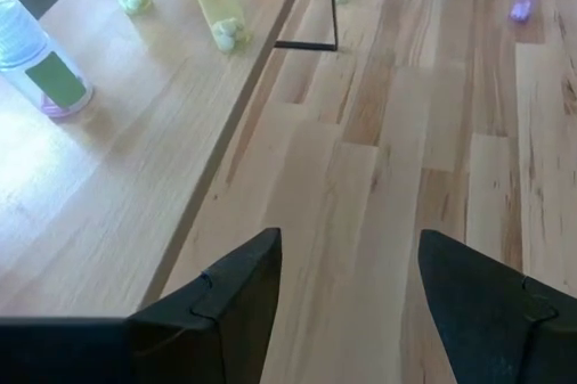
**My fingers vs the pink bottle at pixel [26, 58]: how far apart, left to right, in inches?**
7 left

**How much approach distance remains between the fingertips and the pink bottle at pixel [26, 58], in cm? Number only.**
11

